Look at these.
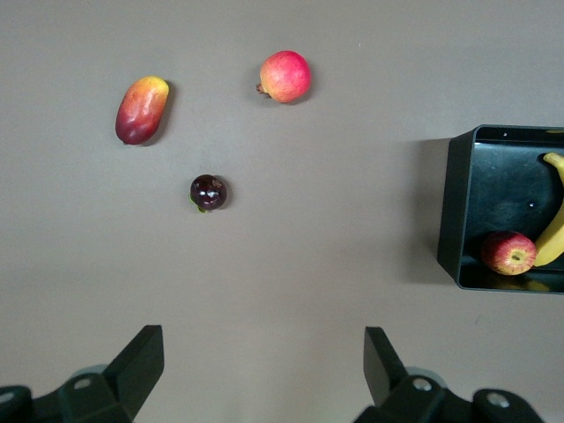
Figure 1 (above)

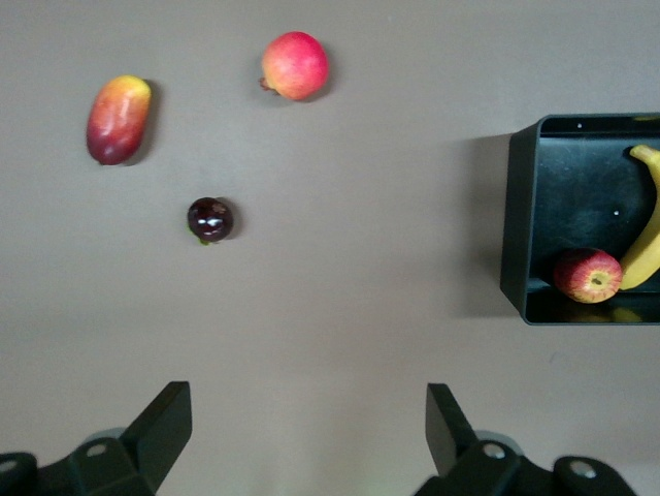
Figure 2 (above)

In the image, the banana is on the right.
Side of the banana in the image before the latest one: right.
